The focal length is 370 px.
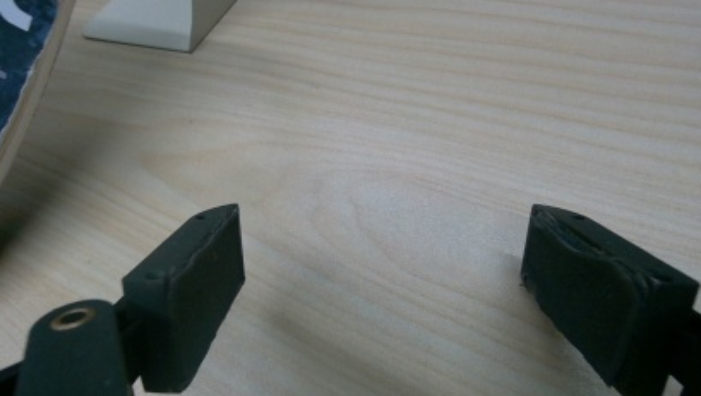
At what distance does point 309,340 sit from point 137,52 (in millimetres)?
176

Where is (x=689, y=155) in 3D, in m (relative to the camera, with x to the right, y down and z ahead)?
(0.105, -0.013, 0.115)

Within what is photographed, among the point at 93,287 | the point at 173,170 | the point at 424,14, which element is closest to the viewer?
the point at 93,287

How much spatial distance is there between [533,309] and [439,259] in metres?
0.03

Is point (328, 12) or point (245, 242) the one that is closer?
point (245, 242)

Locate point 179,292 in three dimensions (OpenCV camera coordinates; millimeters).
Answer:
(-28, 16, 61)

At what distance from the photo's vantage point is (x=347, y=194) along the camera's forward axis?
0.13 m

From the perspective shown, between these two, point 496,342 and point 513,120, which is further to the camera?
point 513,120

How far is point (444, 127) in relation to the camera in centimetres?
13.5

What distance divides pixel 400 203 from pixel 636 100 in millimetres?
91

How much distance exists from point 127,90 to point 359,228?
13.8 cm

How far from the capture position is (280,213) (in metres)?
0.13

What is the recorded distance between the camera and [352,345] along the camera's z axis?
10.1 cm

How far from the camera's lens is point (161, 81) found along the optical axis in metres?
0.18

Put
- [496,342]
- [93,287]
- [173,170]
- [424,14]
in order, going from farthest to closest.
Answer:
[424,14] → [173,170] → [93,287] → [496,342]

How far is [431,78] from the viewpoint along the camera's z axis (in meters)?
0.15

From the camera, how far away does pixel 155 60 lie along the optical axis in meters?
0.19

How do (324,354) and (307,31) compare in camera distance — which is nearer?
(324,354)

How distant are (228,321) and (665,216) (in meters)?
0.13

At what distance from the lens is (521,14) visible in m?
0.16

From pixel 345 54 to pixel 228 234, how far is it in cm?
11.4

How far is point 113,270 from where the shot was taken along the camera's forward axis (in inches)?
4.95

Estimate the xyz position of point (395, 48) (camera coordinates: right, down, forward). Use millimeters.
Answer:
(19, -65, 162)
